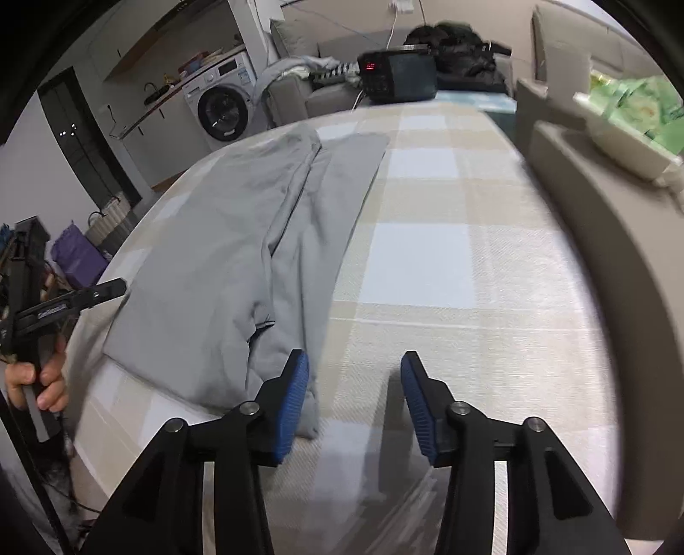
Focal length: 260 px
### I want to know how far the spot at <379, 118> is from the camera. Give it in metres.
Looks like 0.374 m.

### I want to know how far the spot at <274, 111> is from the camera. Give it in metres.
Looks like 1.278 m.

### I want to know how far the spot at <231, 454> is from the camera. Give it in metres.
Looks like 0.053 m.

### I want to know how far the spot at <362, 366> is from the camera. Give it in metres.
Looks like 0.134 m.

